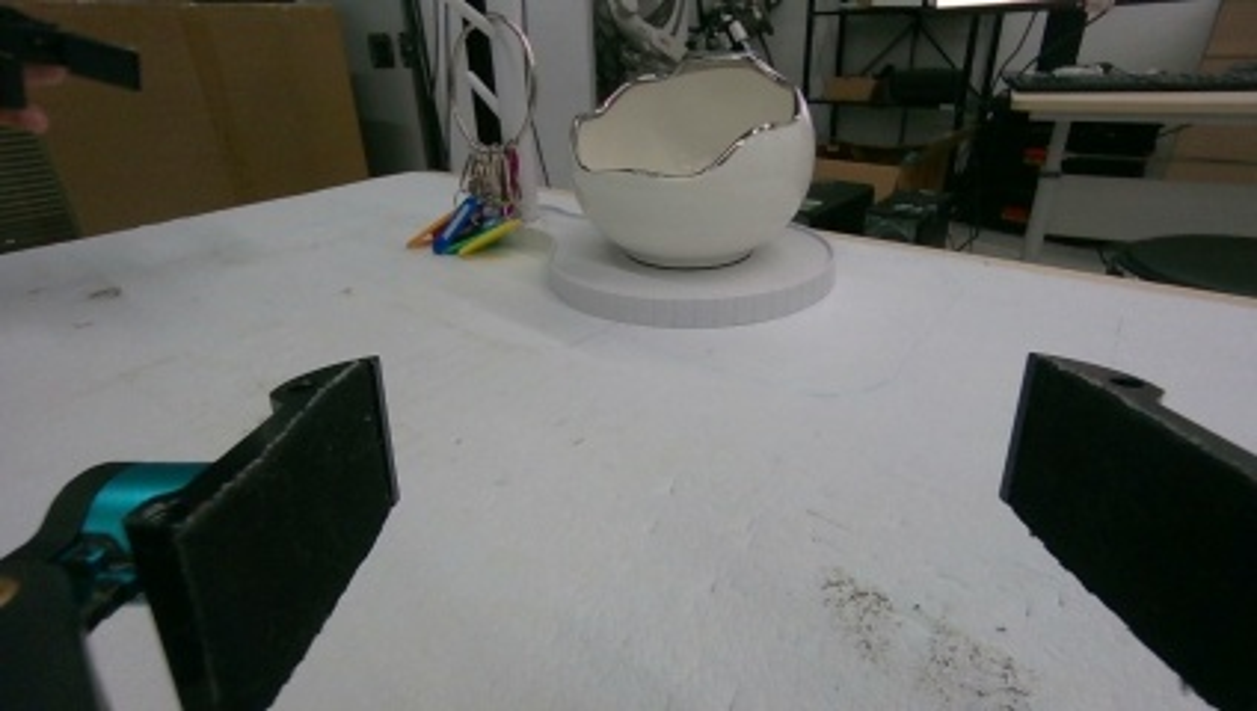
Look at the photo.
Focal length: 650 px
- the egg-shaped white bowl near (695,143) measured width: 12.4 cm.
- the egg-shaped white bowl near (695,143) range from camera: 39.6 cm.
